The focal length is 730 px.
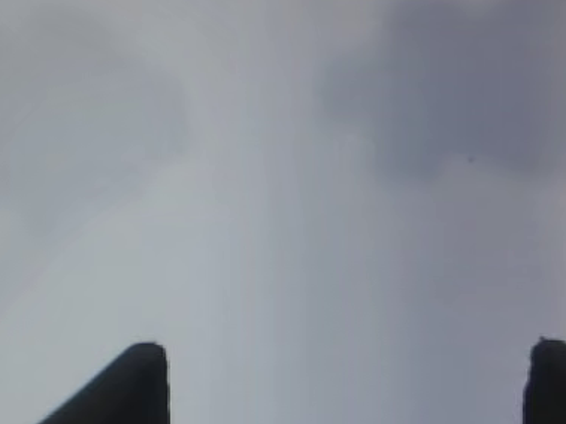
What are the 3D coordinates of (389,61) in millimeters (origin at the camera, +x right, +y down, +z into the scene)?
(38, -54, 260)

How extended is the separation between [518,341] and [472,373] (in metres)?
0.021

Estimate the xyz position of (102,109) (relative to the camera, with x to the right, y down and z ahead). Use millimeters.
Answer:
(-62, -35, 259)

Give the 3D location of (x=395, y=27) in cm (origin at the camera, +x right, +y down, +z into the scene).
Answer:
(4.0, -6.6, 25.9)

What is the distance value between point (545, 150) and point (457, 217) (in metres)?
0.041

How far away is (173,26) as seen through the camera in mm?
258

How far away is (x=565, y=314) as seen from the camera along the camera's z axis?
26.6 cm

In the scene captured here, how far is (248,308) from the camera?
0.264 m

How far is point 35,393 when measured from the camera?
0.264m

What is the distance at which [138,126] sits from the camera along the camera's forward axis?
26.0 cm

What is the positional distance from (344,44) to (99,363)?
0.142m

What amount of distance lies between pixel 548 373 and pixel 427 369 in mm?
166

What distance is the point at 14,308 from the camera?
0.860 feet

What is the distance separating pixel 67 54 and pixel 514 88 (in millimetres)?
158

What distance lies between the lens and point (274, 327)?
0.264 meters

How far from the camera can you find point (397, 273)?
0.264 meters

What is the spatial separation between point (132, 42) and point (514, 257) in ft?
0.512

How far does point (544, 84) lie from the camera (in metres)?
0.261
